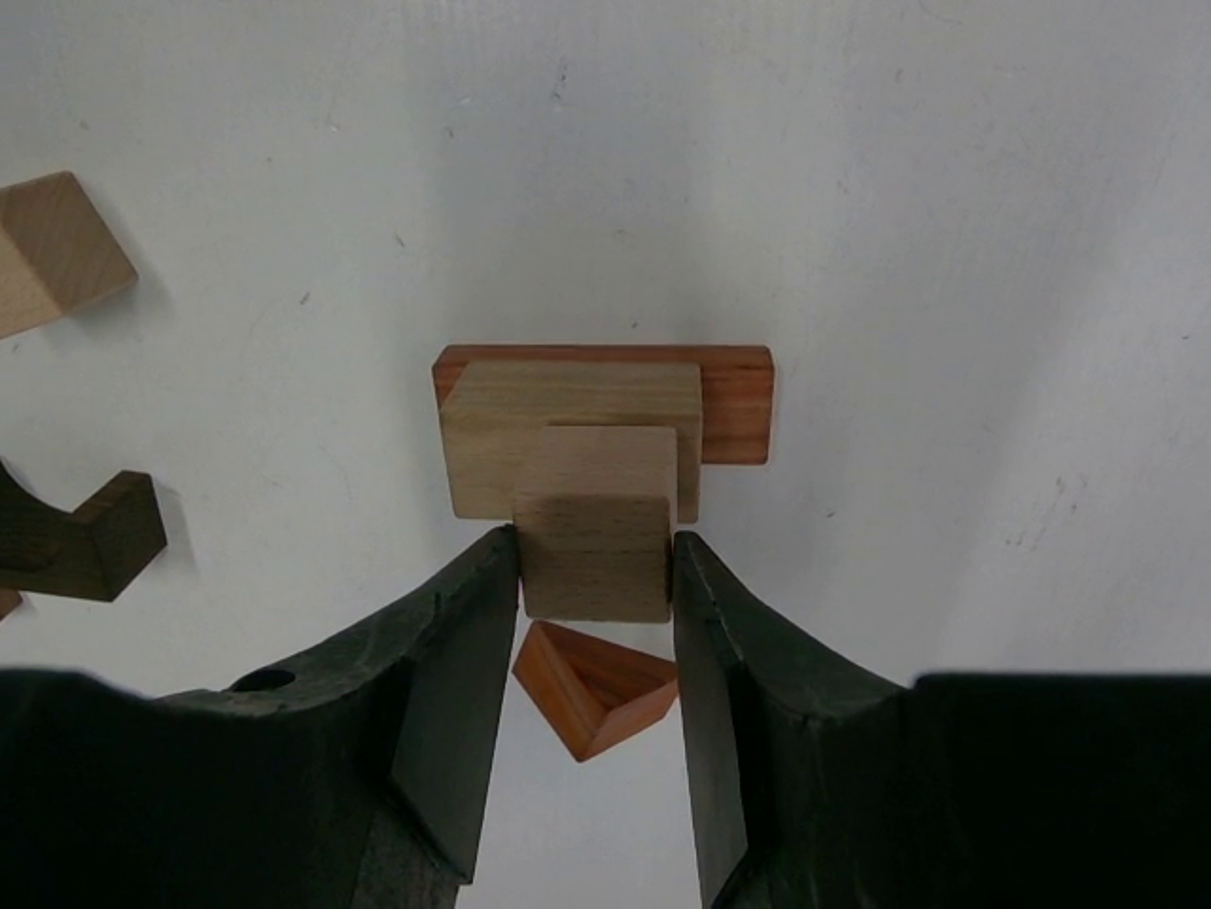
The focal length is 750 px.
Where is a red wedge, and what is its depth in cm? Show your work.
Location: (596, 686)
Opposite edges: (571, 753), (607, 643)
Apparent span = √((607 - 571)² + (753 - 643)²) = 116 px
Physical span ≈ 3.8 cm
Depth = focal length · physical span / apparent span = 750 · 3.8 / 116 = 24.6 cm
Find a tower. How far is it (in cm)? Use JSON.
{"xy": [568, 427], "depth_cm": 16.2}
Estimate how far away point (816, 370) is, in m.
0.203
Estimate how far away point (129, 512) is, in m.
0.230
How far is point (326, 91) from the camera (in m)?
0.175
